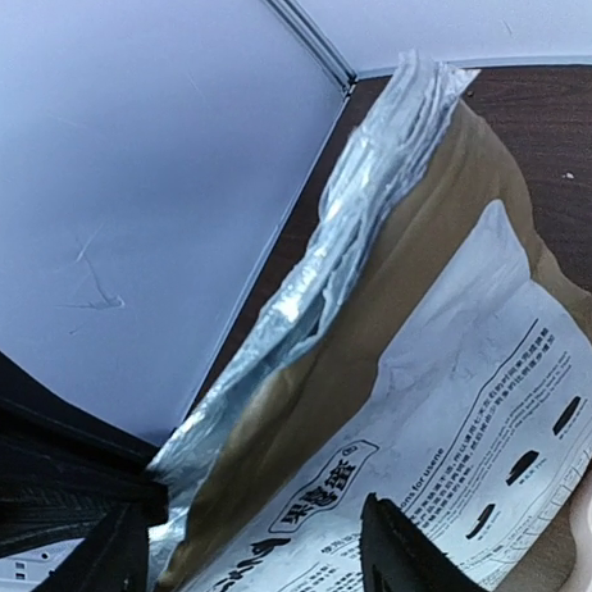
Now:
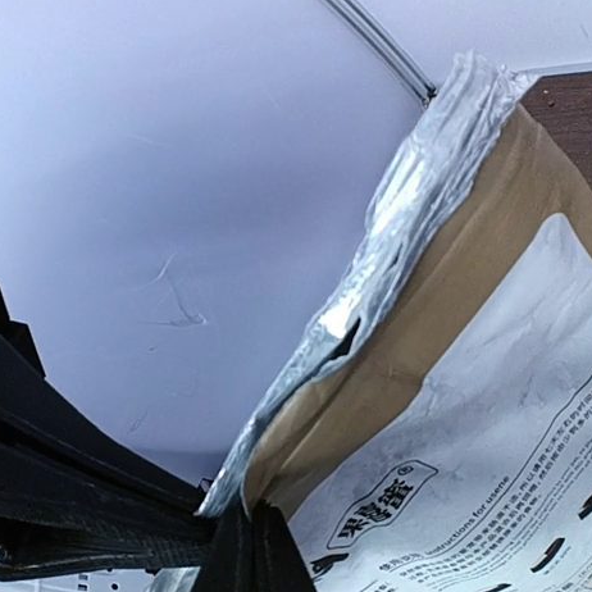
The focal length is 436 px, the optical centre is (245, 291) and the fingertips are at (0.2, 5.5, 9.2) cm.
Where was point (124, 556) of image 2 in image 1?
[80, 525]
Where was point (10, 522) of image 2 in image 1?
out of view
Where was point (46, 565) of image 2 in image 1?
[3, 544]
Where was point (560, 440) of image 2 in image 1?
[487, 411]
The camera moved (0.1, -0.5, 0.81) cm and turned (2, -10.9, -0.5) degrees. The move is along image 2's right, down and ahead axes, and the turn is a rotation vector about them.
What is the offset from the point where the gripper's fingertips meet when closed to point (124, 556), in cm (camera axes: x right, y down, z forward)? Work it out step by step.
Same point in image 1: (80, 525)
Lens distortion: too large to triangulate
Depth by eye: about 9.3 cm
Right of the camera: about -3.0 cm
Down from the camera: about 6.7 cm
From the fingertips = (right, down, depth) - fingertips = (-3.0, 6.7, 9.3) - (0.2, 5.5, 9.2) = (-3.2, 1.2, 0.1) cm
Between the fingers? maybe
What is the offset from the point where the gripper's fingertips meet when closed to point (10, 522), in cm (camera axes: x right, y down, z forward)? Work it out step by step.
Same point in image 1: out of view, so can't triangulate
Depth by eye: about 9.6 cm
Right of the camera: about -6.5 cm
Down from the camera: about 6.3 cm
From the fingertips = (right, down, depth) - fingertips = (-6.5, 6.3, 9.6) - (0.2, 5.5, 9.2) = (-6.7, 0.8, 0.4) cm
Between the fingers? no
